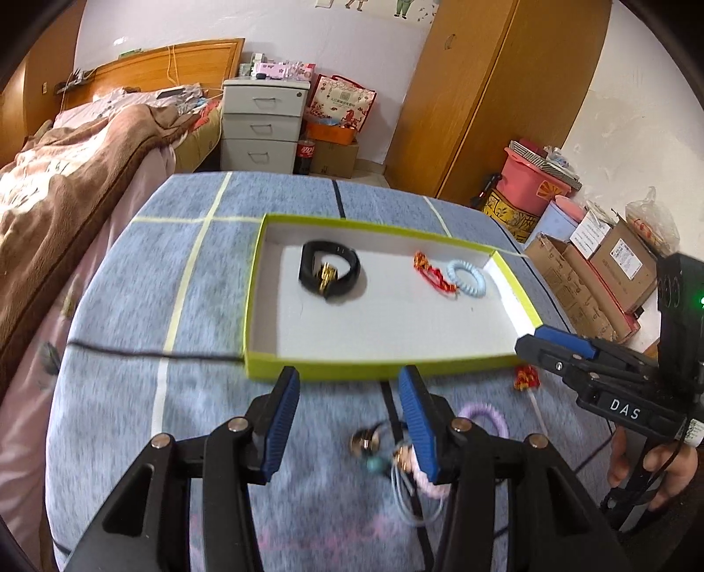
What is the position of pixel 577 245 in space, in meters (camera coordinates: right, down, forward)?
(0.826, -0.206, 0.701)

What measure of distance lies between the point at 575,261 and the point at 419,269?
2.743ft

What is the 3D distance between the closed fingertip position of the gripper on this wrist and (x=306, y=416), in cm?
5.2

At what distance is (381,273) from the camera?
0.259 m

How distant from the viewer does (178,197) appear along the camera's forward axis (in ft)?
0.885

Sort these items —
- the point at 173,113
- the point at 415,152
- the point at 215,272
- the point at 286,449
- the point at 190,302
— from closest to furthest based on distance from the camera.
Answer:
1. the point at 286,449
2. the point at 190,302
3. the point at 215,272
4. the point at 173,113
5. the point at 415,152

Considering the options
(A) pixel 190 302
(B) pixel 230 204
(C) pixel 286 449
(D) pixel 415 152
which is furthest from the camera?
(D) pixel 415 152

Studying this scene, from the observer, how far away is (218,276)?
0.692 feet

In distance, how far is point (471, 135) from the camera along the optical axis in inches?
32.92

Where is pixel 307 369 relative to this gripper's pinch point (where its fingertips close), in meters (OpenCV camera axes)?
(-0.024, 0.004, 0.025)

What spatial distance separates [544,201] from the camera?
841 millimetres

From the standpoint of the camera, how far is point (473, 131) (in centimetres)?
81.9

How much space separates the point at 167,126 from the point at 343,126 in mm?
968

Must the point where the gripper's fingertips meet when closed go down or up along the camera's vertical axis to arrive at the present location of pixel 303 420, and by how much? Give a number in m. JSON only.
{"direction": "down", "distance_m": 0.038}

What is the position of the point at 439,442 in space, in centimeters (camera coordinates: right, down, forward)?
(2.7, 4.2, 7.0)

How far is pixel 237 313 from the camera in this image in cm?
19.2

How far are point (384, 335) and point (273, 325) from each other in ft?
0.285

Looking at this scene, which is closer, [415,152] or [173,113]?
[173,113]

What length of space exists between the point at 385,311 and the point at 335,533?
0.573 ft

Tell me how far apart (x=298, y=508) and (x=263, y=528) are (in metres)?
0.025

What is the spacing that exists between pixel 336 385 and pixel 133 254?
22.6 cm

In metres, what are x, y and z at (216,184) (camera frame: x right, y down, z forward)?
(-0.175, -0.157, 0.304)

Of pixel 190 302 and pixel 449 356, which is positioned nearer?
pixel 190 302

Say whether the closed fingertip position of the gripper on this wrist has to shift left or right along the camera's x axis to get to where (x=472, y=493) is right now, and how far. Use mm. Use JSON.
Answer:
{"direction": "right", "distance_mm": 30}

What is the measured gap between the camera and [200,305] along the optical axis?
0.187 m

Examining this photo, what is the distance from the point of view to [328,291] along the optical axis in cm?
21.3

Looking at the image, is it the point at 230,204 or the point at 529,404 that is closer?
the point at 529,404
